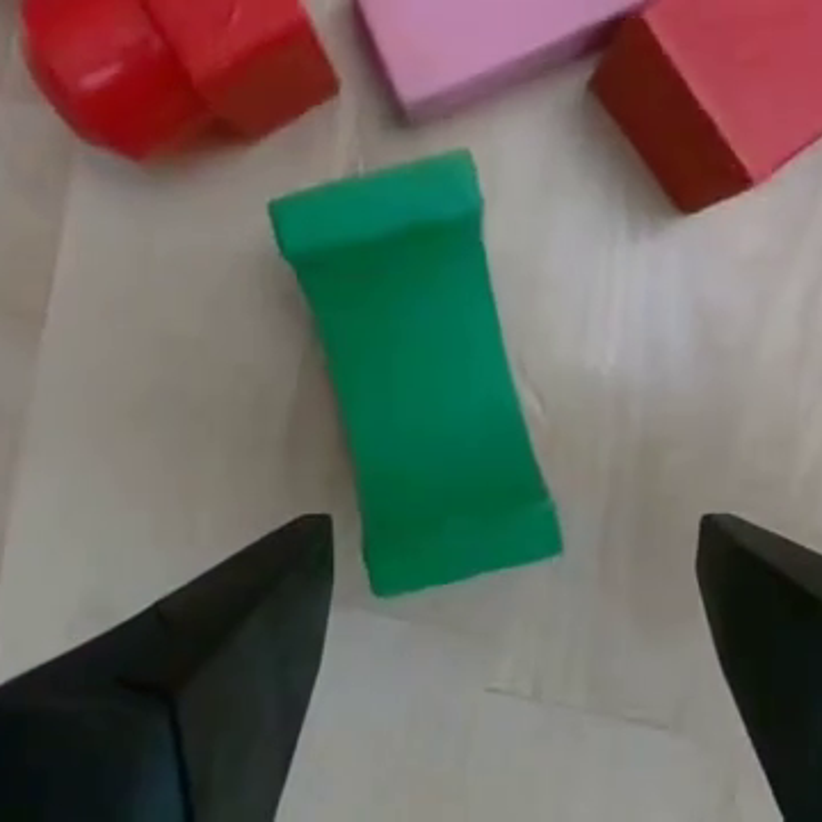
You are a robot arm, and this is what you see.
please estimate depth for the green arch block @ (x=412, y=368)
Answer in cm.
12 cm

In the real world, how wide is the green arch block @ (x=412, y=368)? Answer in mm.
27 mm

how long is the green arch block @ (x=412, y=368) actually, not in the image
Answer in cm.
6 cm

